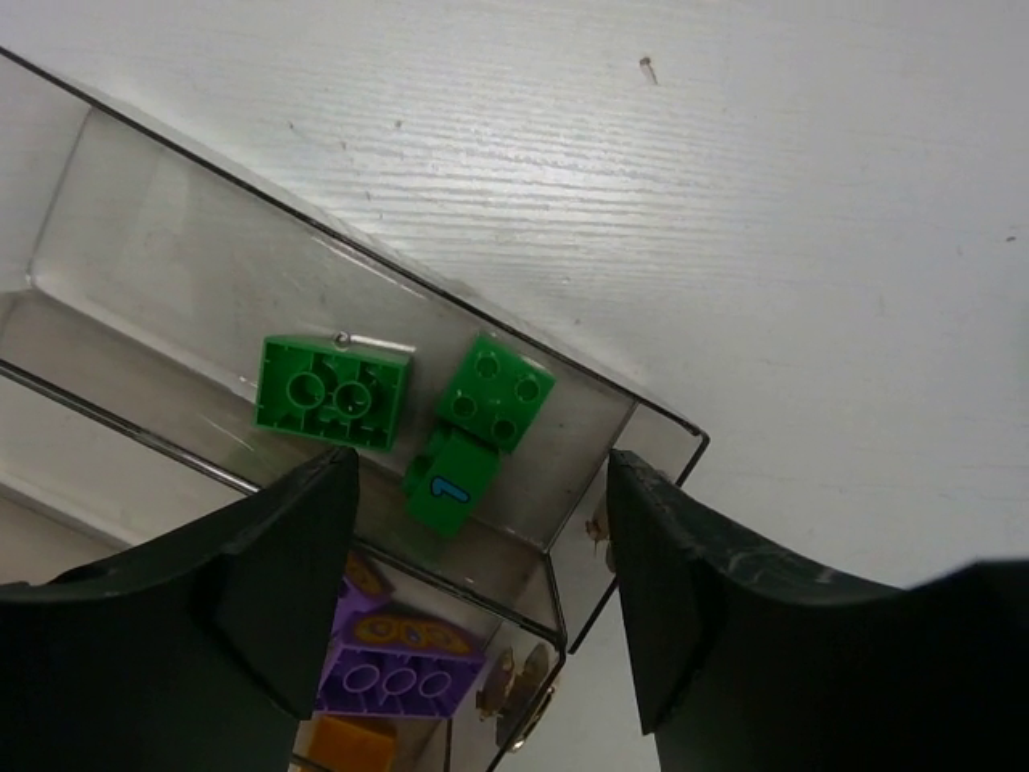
The Euclidean distance from the purple brick located at 409,666 to the green brick located at 330,393 measures 10.7 cm.
To fit around the purple brick located at 409,666, the fingers should spread 3.8 cm.
